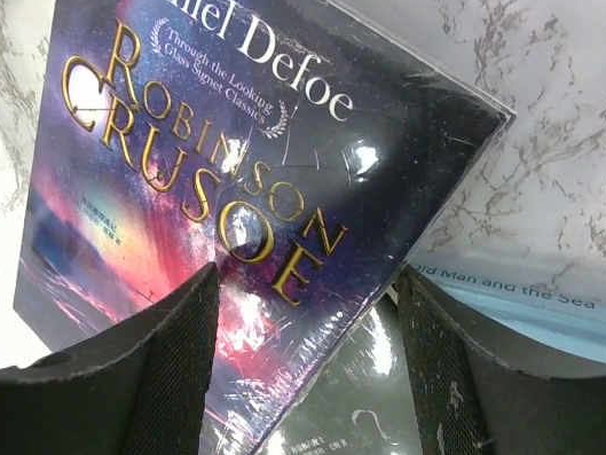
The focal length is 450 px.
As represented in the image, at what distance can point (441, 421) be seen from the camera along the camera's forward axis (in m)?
0.096

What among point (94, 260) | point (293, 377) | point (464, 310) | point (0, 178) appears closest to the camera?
point (464, 310)

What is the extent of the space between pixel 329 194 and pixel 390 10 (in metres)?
0.062

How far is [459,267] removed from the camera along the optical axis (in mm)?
157

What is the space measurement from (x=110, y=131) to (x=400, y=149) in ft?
0.340

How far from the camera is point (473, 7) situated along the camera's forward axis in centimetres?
12.2

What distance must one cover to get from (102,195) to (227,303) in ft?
0.212

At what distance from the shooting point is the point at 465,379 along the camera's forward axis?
0.080 metres

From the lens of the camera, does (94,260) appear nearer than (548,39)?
No

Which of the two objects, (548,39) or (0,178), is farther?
(0,178)

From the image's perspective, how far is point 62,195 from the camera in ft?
0.603

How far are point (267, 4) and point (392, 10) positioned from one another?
4.3 centimetres

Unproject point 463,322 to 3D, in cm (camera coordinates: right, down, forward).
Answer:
(3.4, 2.0, 9.4)

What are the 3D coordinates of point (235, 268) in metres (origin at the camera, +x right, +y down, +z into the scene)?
(-0.022, 0.013, 0.147)

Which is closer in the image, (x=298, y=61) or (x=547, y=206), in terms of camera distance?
(x=298, y=61)

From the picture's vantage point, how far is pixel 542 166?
0.427 ft

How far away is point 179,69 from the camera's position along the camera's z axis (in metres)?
0.133

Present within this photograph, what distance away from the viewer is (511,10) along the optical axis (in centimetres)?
11.8

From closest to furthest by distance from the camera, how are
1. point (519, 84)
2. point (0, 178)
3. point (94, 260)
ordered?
point (519, 84) < point (94, 260) < point (0, 178)

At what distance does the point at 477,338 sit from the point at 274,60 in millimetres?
83

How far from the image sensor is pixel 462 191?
0.146 metres

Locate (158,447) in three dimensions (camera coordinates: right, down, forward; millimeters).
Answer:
(-27, 42, 86)

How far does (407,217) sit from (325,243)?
0.084ft
